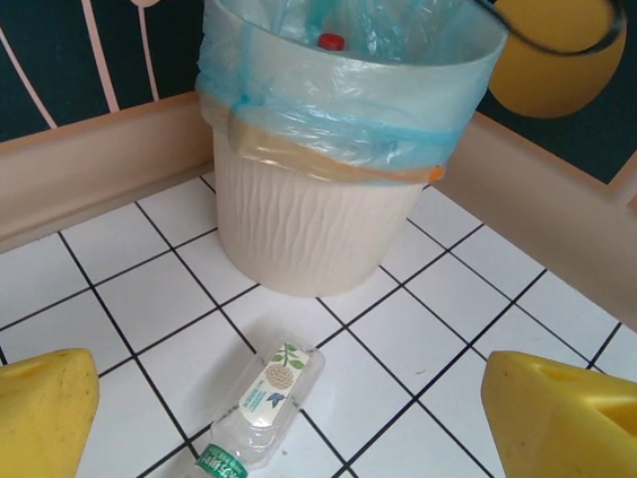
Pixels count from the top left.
the bin at 320,218 from gripper fingertips: 12.6 in.
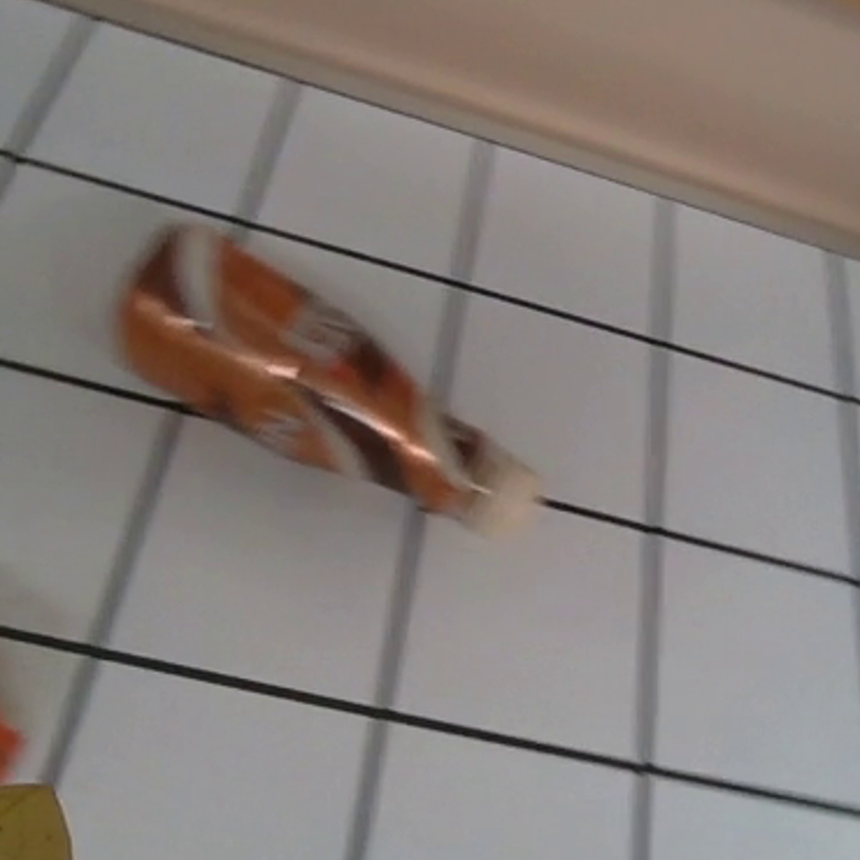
the bottle from gripper fingertips: 9.4 in.
